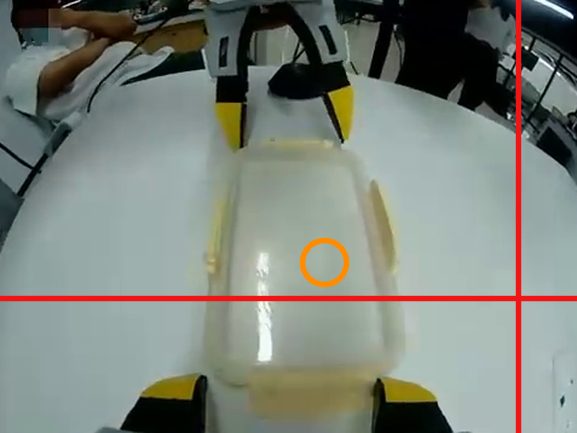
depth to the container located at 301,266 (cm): 15.5
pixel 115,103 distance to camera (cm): 30.5
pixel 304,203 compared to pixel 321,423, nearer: pixel 321,423
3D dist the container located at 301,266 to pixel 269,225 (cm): 3.7
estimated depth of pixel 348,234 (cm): 17.3
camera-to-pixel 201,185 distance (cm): 19.4
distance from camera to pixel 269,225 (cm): 17.3
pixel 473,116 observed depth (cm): 37.8
